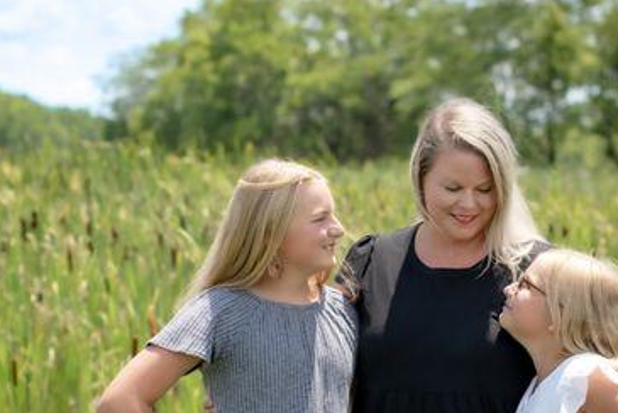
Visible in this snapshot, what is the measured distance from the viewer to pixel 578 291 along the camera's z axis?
2606mm

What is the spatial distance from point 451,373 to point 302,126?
132 feet

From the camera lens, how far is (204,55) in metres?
41.6

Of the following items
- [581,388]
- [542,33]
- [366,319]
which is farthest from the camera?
[542,33]

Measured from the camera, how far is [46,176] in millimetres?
8715

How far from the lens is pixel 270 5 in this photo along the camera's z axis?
4261cm

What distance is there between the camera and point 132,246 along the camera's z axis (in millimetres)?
6397

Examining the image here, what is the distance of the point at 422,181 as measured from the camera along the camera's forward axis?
9.86 feet

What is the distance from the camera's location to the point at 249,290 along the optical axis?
8.94ft

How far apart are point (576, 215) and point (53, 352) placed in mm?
4435

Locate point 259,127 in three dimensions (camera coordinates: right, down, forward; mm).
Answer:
(-2044, -3268, 41080)

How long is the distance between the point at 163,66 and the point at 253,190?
5153 cm

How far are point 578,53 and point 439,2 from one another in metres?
8.43

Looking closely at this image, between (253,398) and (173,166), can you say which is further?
(173,166)

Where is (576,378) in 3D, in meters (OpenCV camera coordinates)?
(0.68, 0.44, 2.50)

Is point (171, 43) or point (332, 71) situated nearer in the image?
point (332, 71)

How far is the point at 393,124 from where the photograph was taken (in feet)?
139

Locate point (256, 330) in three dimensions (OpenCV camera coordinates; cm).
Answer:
(-14, 34, 264)

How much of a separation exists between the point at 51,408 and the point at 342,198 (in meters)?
3.62

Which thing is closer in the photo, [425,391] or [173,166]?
[425,391]

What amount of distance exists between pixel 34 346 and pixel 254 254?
256cm

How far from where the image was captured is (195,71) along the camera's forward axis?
41874 mm

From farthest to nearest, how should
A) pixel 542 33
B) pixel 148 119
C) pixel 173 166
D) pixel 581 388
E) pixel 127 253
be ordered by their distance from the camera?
pixel 148 119 > pixel 542 33 > pixel 173 166 > pixel 127 253 > pixel 581 388
